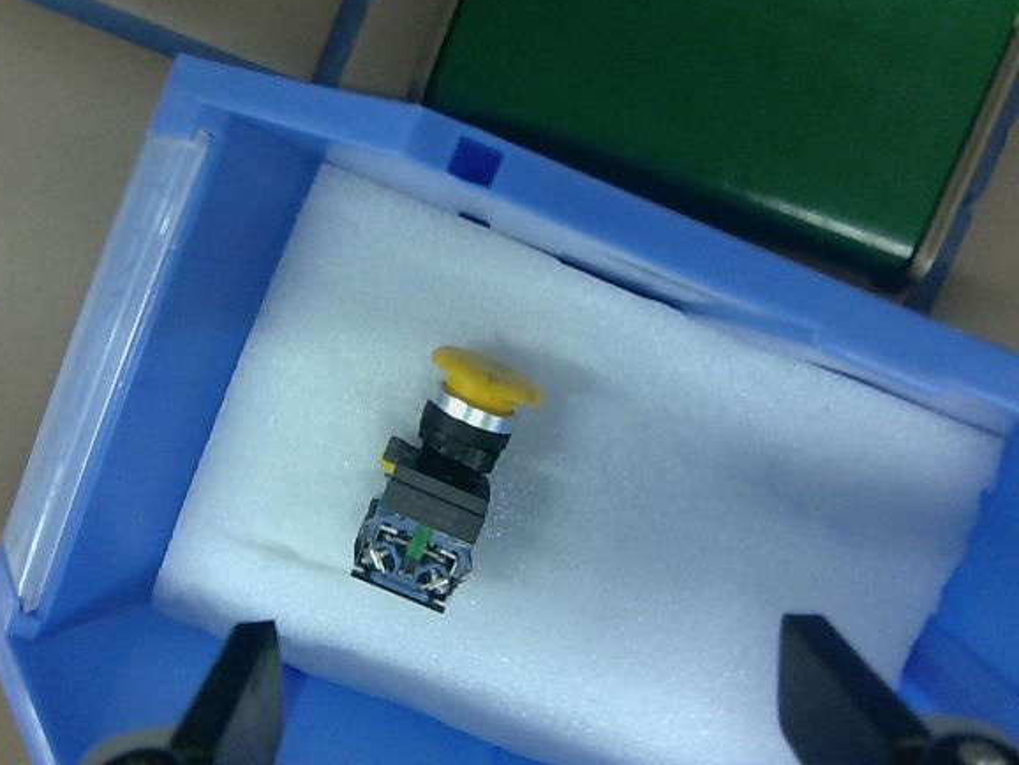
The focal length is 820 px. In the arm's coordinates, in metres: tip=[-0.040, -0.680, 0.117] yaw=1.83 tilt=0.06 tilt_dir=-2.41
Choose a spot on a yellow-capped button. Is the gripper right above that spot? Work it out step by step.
Yellow-capped button: pixel (480, 381)
Where the gripper would land: (507, 488)
Error right in the picture ≈ -0.008 m
Error up in the picture ≈ 0.038 m
Picture right, in the arm's axes = (cos(yaw), sin(yaw)) = (cos(1.83), sin(1.83)) = (-0.256, 0.967)
Picture up, in the arm's axes = (-sin(yaw), cos(yaw)) = (-0.967, -0.256)
Move = error right · picture right + error up · picture up = -0.008 · (-0.256, 0.967) + 0.038 · (-0.967, -0.256) = (-0.035, -0.017) m
Target = tip + move = (-0.040, -0.680) + (-0.035, -0.017) = (-0.075, -0.697) m
Length of the move = √((-0.035)² + (-0.017)²) = 0.039 m
Lined up (within 0.02 m)? 0.039 ≥ 0.02, so no
